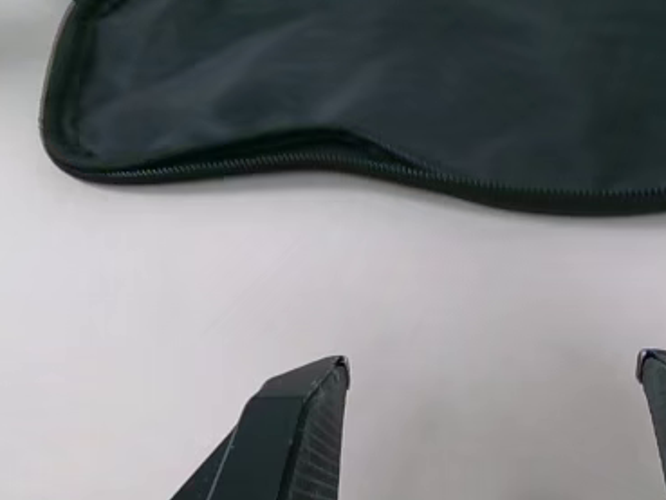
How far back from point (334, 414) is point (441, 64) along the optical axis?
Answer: 13.9 cm.
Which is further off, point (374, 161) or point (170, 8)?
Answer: Point (170, 8).
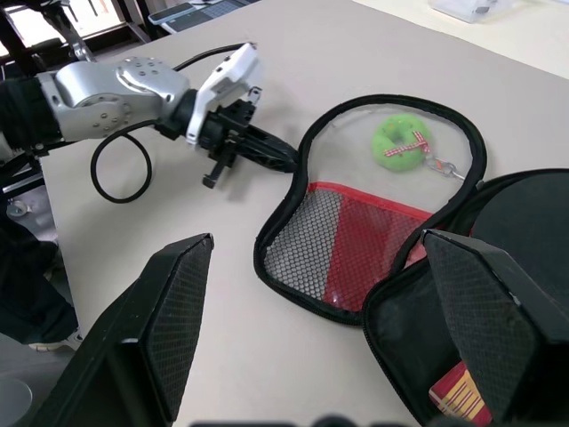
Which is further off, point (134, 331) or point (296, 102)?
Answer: Point (296, 102).
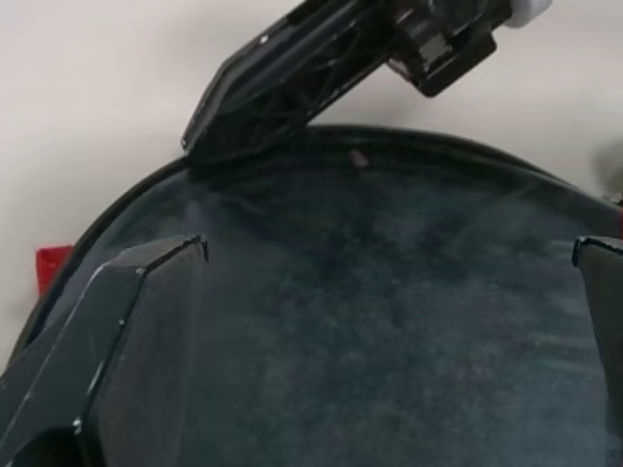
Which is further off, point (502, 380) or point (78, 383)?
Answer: Point (502, 380).
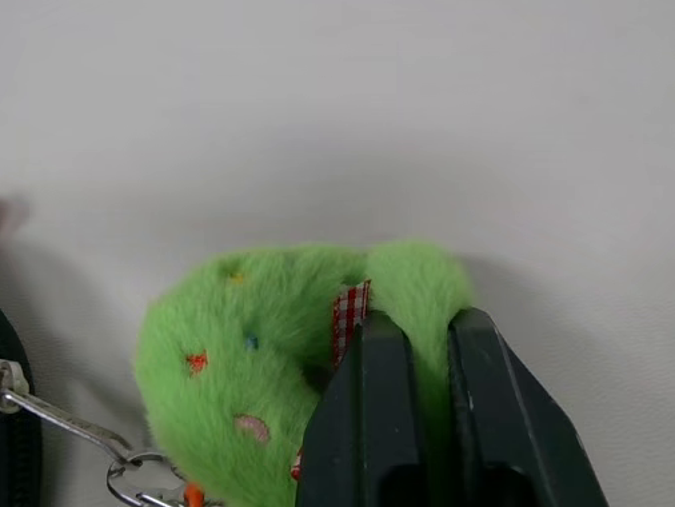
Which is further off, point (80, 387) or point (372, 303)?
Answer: Point (80, 387).
